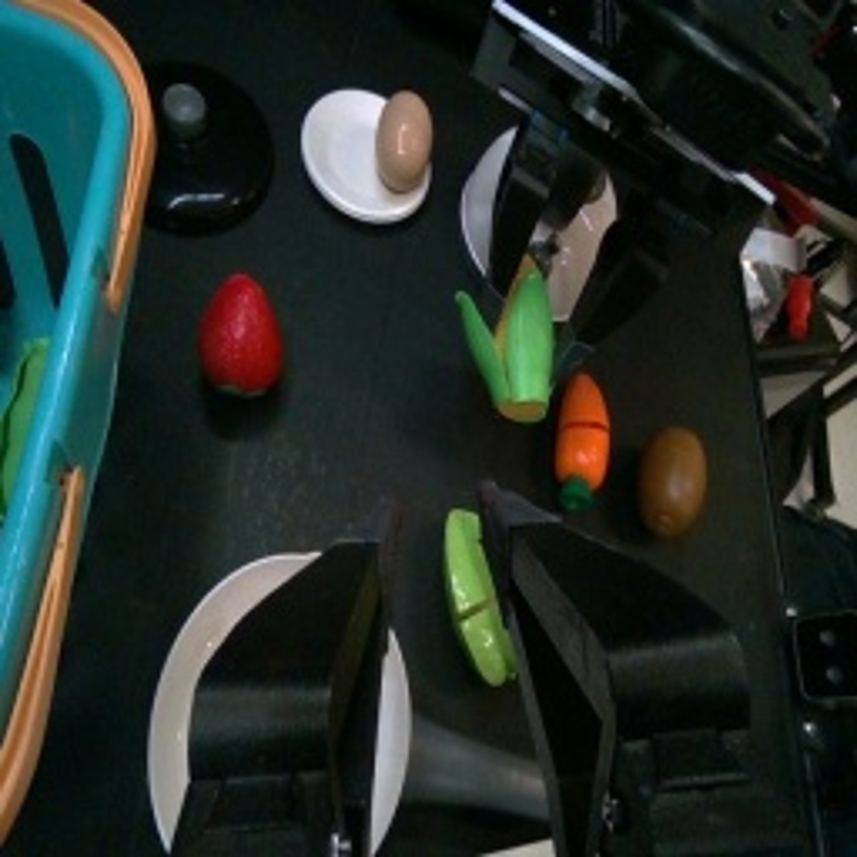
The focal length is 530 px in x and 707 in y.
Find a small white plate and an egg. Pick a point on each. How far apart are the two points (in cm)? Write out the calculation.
Small white plate: pixel (363, 152), depth: about 43.2 cm
Egg: pixel (403, 138), depth: about 40.4 cm
Difference across the image: about 3.5 cm
Depth difference = 43.2 - 40.4 = 2.8 cm
Distance = sqrt(difference across the image^2 + depth difference^2) = sqrt(3.5^2 + 2.8^2) = 4.5 cm
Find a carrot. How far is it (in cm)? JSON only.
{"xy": [587, 436], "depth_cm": 36.3}
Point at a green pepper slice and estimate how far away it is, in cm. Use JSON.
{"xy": [477, 597], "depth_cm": 30.1}
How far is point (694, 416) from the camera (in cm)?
44.6
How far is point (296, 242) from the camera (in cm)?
38.8
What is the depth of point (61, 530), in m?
0.158
